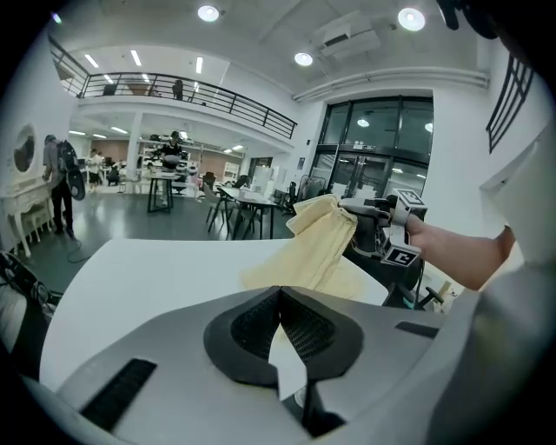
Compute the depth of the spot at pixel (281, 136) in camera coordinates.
That's 453.1 cm.
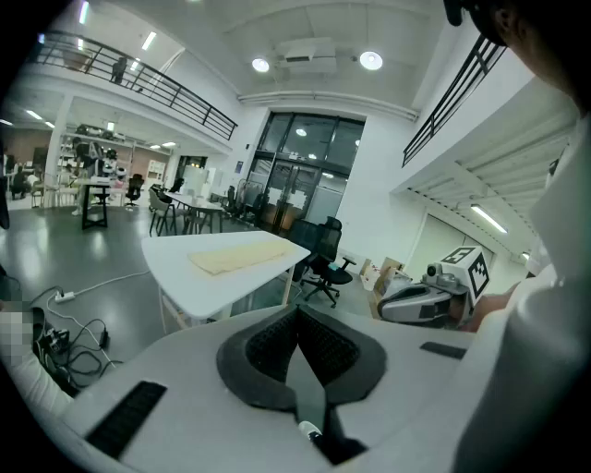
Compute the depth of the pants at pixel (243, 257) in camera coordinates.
That's 77.6 cm.
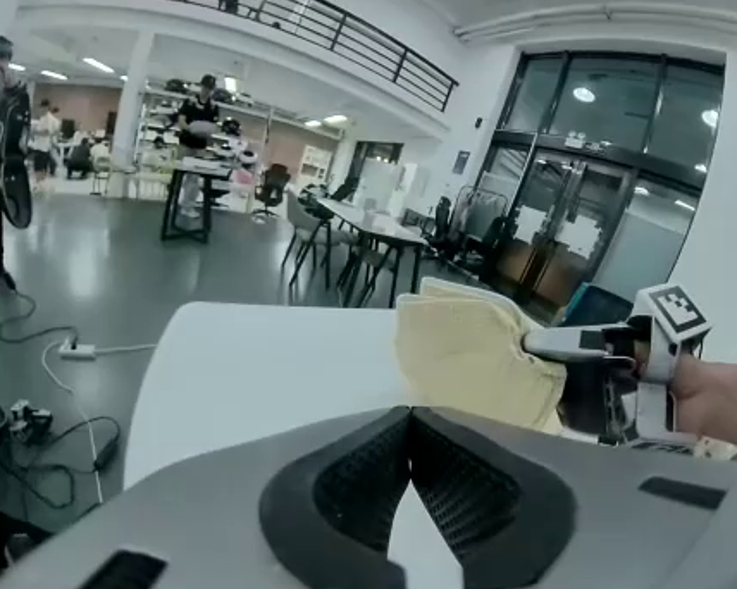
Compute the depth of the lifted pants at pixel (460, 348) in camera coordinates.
That's 27.3 cm.
